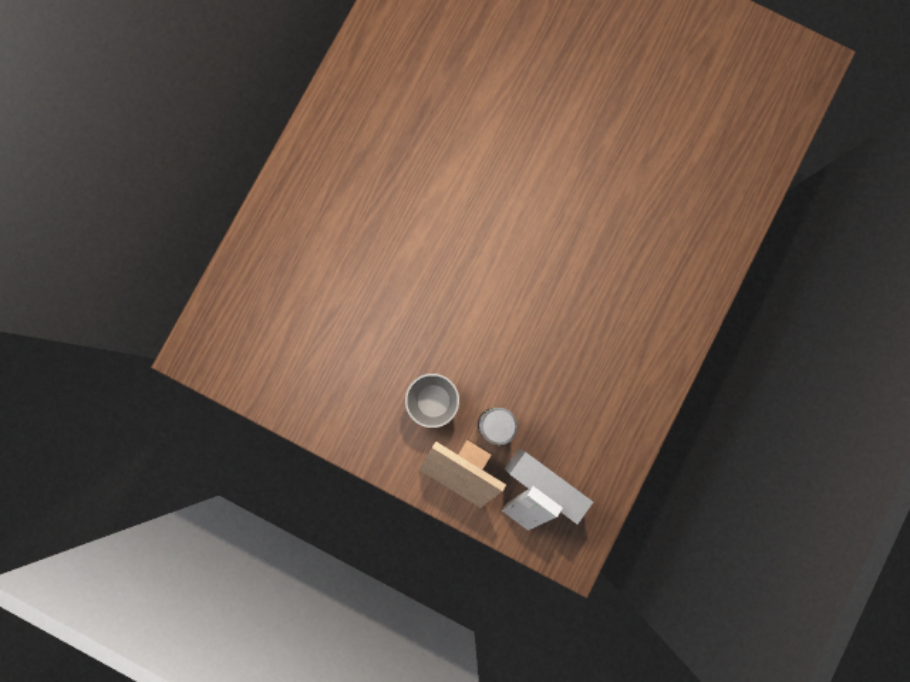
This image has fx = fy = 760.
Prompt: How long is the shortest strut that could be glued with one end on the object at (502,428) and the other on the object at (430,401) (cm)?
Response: 3.6 centimeters

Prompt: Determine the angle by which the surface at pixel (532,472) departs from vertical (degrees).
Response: 90 deg

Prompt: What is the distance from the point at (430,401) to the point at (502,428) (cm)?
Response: 17.3 centimeters

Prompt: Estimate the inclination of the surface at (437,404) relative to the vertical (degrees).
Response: 89 deg

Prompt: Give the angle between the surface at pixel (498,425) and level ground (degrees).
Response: 0 deg

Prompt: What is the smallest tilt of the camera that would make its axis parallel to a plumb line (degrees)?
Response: 5 deg

